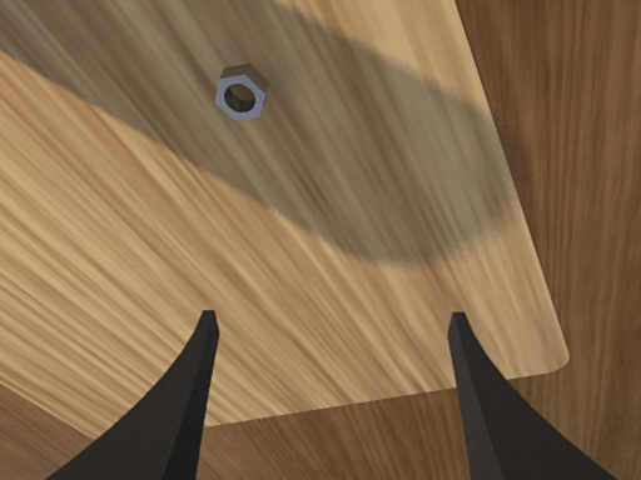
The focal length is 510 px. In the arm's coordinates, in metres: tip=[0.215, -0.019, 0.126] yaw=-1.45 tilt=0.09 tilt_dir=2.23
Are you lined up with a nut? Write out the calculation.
Nut: pixel (235, 103)
Going straight down, the gripper lands at: (351, 141)
Gap right in the image ≈ -0.041 m
Gap up in the image ≈ 0.016 m
Image right, in the arm's axes = (cos(yaw), sin(yaw)) = (cos(-1.45), sin(-1.45)) = (0.121, -0.993)
Image up, in the arm's axes = (-sin(yaw), cos(yaw)) = (0.993, 0.121)
Move = gap right * image right + gap up * image up = -0.041 * (0.121, -0.993) + 0.016 * (0.993, 0.121) = (0.011, 0.043) m
Goal = tip + move = (0.215, -0.019) + (0.011, 0.043) = (0.226, 0.024) m
Length of the move = sqrt(0.011^2 + 0.043^2) = 0.044 m
Lined up (within 0.02 m)? 0.044 >= 0.02, so no
